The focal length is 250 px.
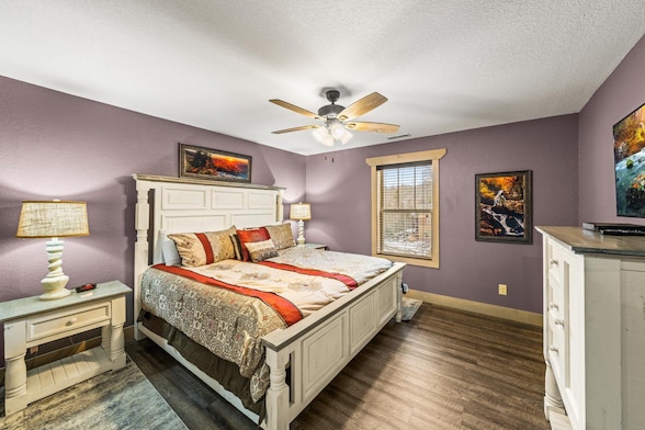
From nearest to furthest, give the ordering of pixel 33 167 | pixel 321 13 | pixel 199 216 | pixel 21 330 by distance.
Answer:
pixel 321 13
pixel 21 330
pixel 33 167
pixel 199 216

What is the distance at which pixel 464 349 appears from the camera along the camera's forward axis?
2.48 metres

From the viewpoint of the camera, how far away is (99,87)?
2284 mm

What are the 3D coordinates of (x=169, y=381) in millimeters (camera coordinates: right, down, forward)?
(-1232, 1345, 2151)

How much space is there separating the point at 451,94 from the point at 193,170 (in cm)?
310

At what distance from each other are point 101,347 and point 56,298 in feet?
2.47

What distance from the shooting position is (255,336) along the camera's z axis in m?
1.53

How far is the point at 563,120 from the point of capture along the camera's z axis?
2.74m

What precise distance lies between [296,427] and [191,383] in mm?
984

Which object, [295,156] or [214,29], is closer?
[214,29]

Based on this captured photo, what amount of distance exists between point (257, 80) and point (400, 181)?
8.82 ft

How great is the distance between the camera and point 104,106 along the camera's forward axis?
2.64 metres

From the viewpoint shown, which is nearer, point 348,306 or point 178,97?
point 348,306

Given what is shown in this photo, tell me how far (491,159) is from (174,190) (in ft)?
13.0

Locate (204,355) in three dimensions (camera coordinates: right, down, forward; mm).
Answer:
(-854, 1028, 1924)

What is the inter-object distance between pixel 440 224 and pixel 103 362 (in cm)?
399

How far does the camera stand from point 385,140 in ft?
12.8

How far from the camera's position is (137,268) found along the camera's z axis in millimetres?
2783

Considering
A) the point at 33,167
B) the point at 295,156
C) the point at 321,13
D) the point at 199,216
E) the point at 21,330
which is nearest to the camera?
the point at 321,13

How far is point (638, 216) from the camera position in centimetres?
141

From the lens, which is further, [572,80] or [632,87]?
[572,80]

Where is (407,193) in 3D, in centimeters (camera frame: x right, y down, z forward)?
(136, -34, 396)

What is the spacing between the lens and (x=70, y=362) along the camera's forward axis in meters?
2.33
